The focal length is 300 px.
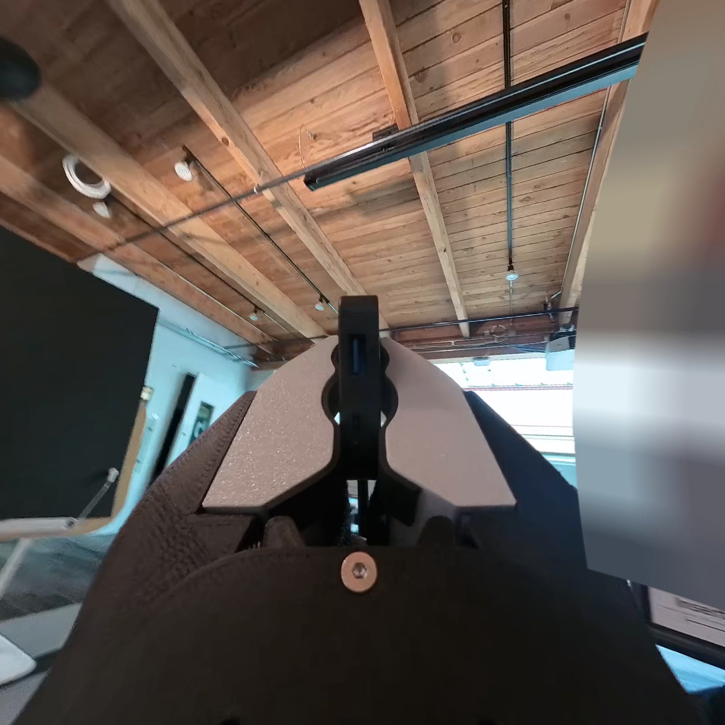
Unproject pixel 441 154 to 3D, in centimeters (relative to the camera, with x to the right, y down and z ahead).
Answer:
(62.6, -165.2, 241.7)

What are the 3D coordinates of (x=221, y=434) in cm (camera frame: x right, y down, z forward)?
(-3.7, 1.9, 8.0)

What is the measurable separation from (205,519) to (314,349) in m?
0.066

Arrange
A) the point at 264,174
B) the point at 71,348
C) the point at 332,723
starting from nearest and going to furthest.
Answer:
the point at 332,723 < the point at 71,348 < the point at 264,174

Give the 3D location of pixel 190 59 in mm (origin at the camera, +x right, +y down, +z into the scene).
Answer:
(-1102, -1944, 1954)

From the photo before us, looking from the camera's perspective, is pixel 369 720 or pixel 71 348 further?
pixel 71 348

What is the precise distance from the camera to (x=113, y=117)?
2433 mm

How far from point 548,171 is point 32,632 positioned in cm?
340.8

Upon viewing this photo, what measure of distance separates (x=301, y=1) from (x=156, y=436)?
5.133 m

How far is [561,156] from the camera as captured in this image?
2.331 m

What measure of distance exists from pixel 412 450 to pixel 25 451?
608mm

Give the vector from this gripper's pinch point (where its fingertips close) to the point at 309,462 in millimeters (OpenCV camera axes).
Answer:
(-12, 33, -72)

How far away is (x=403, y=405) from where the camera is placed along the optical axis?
0.290 feet

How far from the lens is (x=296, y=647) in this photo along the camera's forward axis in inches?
1.64

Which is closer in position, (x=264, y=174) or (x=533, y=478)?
(x=533, y=478)

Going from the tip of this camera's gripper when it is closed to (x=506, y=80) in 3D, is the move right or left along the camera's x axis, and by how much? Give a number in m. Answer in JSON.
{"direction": "right", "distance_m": 0.911}

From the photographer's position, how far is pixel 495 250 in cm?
328.5

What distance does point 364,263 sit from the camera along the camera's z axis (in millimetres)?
3724

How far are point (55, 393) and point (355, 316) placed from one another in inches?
24.45

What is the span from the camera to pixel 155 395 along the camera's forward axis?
4642 millimetres

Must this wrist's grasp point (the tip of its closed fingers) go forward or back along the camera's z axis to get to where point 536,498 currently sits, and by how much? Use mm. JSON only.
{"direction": "back", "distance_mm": 79}

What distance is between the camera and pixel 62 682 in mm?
42

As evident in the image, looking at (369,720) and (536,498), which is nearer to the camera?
(369,720)

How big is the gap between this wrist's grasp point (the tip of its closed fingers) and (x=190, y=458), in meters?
0.088

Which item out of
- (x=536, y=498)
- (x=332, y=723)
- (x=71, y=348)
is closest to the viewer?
(x=332, y=723)

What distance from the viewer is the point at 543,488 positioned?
6.6 cm

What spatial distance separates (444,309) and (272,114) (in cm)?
305.7
